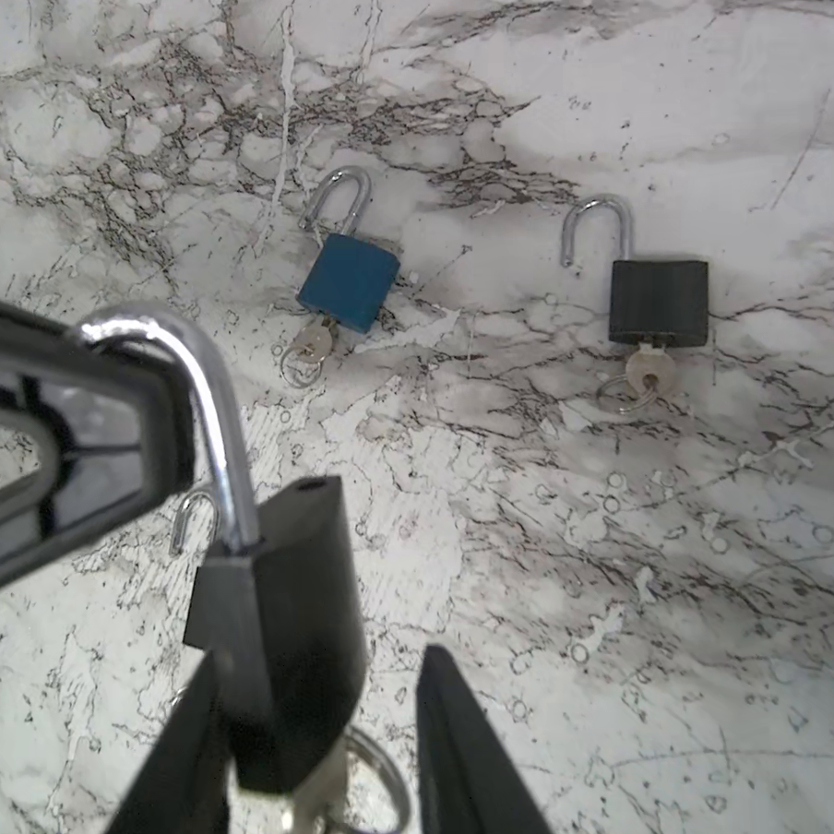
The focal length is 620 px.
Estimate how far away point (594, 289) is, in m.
0.245
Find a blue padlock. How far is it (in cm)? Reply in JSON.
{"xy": [352, 271], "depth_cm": 27.5}
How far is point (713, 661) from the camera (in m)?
0.191
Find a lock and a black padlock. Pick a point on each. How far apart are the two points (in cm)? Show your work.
Lock: at (654, 287), depth ≈ 22.7 cm
Black padlock: at (273, 621), depth ≈ 7.6 cm
Offset in the image plane ≈ 13.4 cm
Depth offset = 22.7 - 7.6 = 15.1 cm
Total distance = √(offset in the image plane² + depth offset²) = √(13.4² + 15.1²) = 20.2 cm
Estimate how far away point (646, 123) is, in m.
0.262
